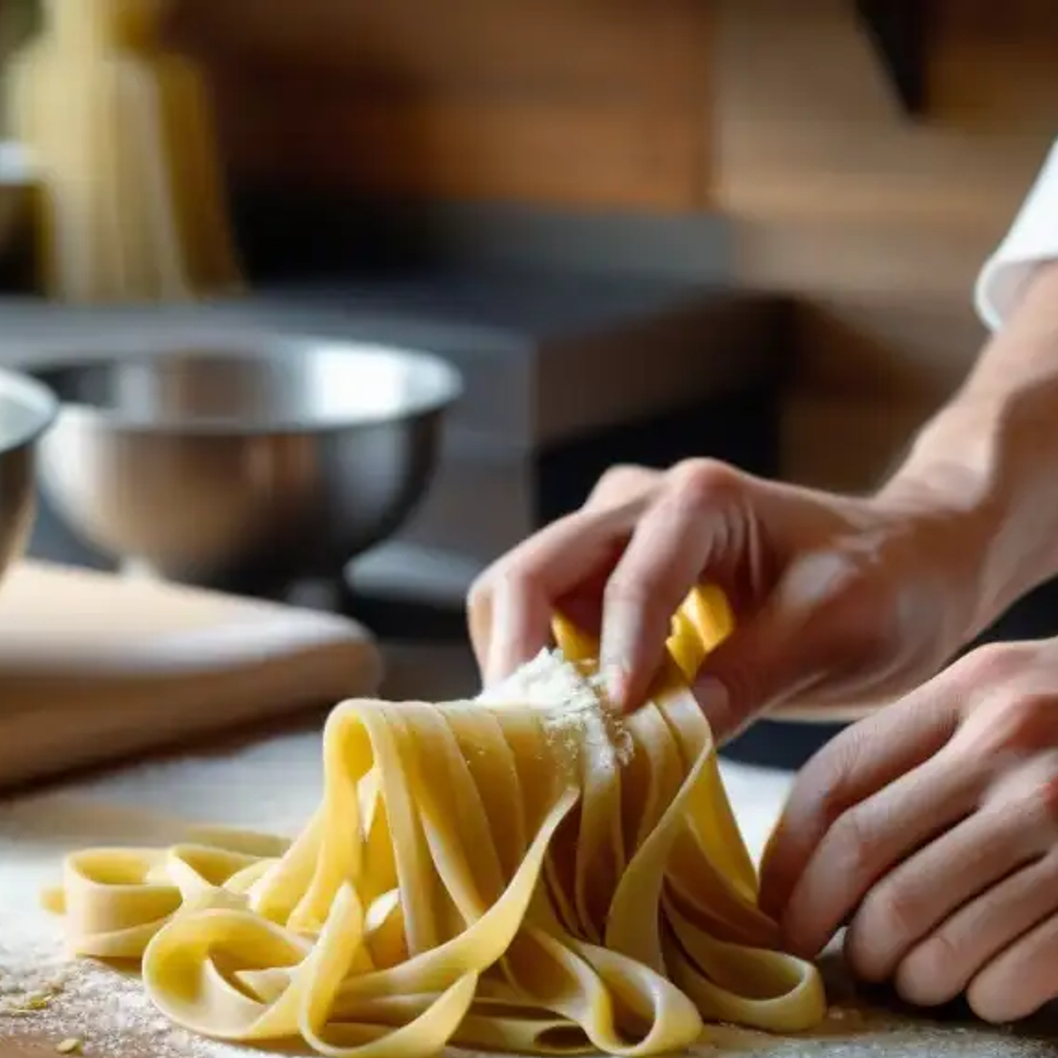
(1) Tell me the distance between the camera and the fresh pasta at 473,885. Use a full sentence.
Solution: From the viewpoint of this photo, the fresh pasta at 473,885 is 106.2 cm away.
